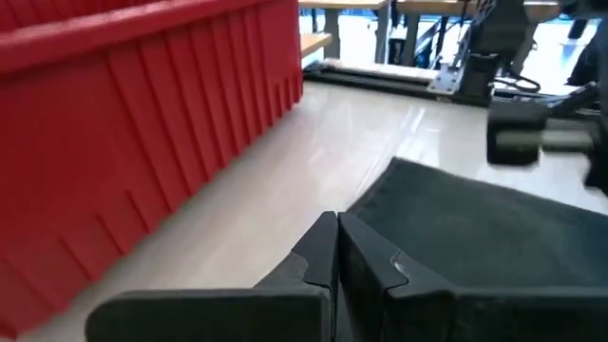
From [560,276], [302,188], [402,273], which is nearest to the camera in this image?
[402,273]

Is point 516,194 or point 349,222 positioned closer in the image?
point 349,222

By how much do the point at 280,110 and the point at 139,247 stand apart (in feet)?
0.946

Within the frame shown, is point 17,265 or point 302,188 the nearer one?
point 17,265

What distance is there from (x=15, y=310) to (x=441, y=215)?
0.386 meters

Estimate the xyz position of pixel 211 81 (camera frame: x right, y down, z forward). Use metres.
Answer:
(-0.108, -0.104, 0.346)

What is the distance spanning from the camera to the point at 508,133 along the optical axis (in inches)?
8.72

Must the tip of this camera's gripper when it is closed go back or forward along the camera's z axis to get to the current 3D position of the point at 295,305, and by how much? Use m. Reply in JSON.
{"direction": "back", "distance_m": 0.074}

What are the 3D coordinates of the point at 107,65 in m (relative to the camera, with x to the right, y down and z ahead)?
(-0.154, -0.084, 0.235)

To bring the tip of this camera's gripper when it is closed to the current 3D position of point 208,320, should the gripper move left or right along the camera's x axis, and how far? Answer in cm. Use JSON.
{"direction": "left", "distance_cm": 2.2}

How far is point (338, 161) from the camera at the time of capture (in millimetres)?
451

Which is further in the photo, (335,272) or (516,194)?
(516,194)

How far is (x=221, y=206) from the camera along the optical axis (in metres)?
0.391

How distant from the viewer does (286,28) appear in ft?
1.526

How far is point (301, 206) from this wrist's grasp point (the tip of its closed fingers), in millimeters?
271

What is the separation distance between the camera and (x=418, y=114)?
0.547 m

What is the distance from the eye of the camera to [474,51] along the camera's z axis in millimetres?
518

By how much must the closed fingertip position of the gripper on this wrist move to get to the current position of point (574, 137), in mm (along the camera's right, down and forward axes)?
(163, -43, 87)

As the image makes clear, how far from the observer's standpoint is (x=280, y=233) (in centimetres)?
34.7

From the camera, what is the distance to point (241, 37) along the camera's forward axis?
37.5 cm

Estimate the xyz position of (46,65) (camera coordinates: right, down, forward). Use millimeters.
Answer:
(-171, -71, 199)

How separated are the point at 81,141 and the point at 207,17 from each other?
17.4cm

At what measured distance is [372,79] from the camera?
67.9cm

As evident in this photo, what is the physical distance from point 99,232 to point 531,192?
1.517 ft

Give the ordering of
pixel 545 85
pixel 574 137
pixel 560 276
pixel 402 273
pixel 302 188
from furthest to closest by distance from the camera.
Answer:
pixel 545 85 → pixel 302 188 → pixel 560 276 → pixel 574 137 → pixel 402 273

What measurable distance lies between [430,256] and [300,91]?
14.70 inches

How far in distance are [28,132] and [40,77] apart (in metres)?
0.037
